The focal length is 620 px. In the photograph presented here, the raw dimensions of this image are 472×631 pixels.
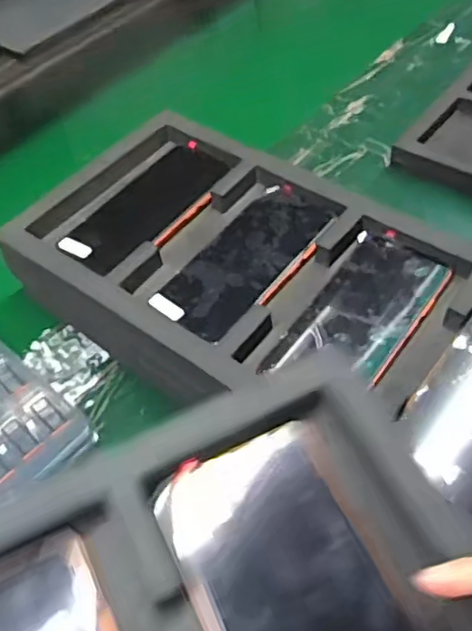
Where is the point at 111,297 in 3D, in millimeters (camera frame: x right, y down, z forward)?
(-98, -15, 490)

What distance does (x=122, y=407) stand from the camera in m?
0.541

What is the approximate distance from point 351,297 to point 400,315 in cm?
3.9

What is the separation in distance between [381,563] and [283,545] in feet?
0.142

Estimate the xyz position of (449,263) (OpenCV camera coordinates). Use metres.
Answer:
(0.171, -0.041, 0.495)

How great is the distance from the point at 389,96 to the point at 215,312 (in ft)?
1.524

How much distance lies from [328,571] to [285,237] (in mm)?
312

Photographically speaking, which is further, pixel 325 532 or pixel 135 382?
pixel 135 382

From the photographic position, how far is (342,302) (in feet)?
1.570

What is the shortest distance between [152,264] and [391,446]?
0.291 meters

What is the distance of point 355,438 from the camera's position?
301 mm

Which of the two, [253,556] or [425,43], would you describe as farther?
[425,43]

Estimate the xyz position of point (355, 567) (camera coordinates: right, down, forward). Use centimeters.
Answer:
(5.2, 10.8, 27.3)

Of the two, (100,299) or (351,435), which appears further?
(100,299)

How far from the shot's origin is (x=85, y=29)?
3.255ft

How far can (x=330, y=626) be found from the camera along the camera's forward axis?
0.262 m

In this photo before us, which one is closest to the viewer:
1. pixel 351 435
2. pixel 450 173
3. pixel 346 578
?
pixel 346 578

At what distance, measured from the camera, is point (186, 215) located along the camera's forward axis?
0.572 metres

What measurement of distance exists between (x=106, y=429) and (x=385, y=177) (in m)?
0.415

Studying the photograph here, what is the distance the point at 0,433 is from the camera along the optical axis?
0.507 metres

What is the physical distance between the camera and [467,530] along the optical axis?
35.8cm

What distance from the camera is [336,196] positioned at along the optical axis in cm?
54.7

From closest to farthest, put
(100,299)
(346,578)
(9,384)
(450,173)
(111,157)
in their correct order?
(346,578) < (100,299) < (9,384) < (111,157) < (450,173)
